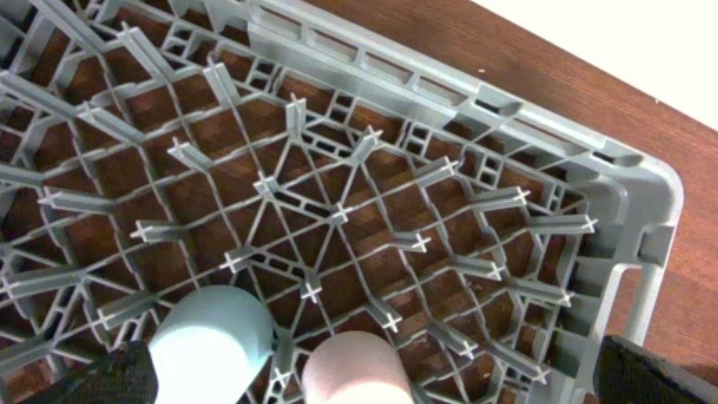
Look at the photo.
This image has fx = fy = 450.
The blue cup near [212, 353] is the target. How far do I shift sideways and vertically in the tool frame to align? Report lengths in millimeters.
The gripper should go 91 millimeters to the left and 109 millimeters down.
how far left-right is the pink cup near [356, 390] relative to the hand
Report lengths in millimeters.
My estimate is 12 millimeters to the left.
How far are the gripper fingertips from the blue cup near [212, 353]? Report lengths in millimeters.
I estimate 182 millimeters.
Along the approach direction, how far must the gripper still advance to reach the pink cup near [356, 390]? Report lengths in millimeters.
Something like 113 millimeters.
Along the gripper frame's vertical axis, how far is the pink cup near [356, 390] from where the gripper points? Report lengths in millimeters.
Go 137 millimeters down.
